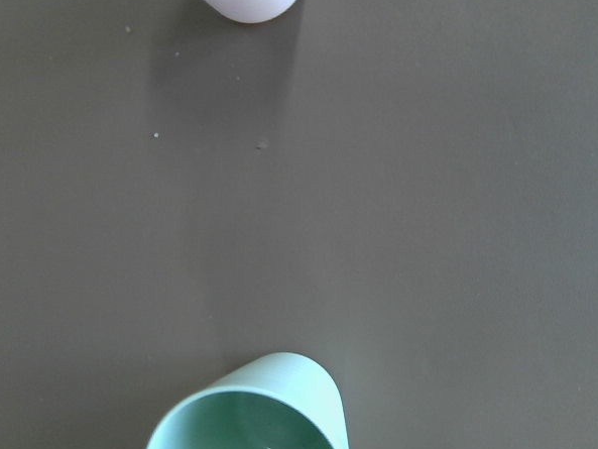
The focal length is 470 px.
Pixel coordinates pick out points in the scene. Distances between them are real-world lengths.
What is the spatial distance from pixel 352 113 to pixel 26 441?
0.849 ft

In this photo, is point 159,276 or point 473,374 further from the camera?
point 159,276

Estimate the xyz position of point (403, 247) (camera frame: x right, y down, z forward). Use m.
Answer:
(0.053, 0.012, 0.233)

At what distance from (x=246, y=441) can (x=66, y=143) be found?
7.43 inches

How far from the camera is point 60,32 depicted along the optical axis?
10.34 inches

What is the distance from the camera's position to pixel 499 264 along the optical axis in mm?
226

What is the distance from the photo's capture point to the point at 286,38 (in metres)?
0.243

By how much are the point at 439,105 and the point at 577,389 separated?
153 mm

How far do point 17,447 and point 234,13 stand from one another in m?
0.268

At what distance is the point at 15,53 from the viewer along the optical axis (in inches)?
10.51

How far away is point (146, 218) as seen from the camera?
0.255 metres

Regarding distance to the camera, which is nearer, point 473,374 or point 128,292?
point 473,374

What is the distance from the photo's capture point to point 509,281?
0.226 m

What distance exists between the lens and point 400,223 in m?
0.234

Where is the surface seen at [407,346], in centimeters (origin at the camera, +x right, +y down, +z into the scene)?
(5.5, 6.1, 23.3)

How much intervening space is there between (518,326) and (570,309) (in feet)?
0.082

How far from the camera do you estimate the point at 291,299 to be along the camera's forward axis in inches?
9.54

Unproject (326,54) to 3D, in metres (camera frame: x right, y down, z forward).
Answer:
(0.014, -0.087, 0.239)

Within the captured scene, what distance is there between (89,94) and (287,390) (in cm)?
19.5

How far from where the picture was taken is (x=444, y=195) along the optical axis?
0.230 m

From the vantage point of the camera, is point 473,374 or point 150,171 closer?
point 473,374
